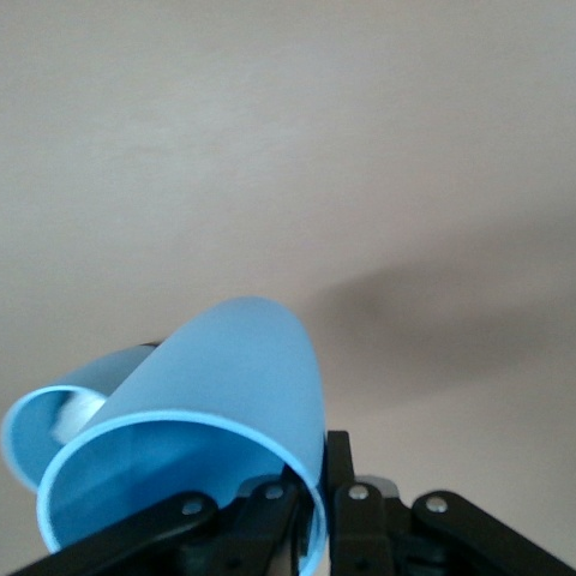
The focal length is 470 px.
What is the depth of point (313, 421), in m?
0.14
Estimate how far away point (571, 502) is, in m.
0.39
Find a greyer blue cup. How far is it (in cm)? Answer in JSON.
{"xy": [222, 407], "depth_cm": 11.7}
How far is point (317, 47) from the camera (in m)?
0.32
